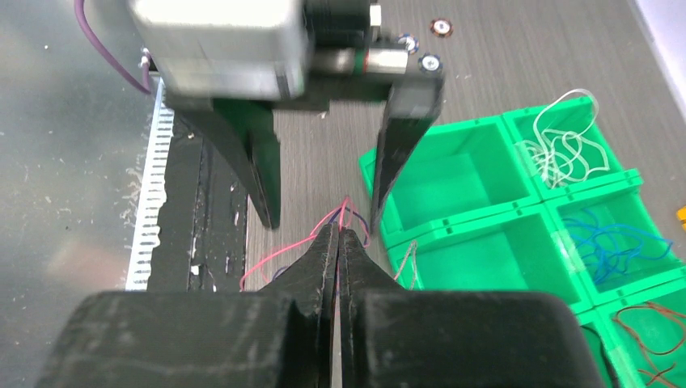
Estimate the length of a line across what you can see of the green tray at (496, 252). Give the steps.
Actual size: about 16.4 cm
Edge pixels: (418, 238), (566, 260)
Apparent size = sqrt((566 - 418)^2 + (260 - 238)^2) = 150 px
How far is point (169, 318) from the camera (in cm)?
3.3
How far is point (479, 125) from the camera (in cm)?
43.0
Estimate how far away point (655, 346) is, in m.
0.429
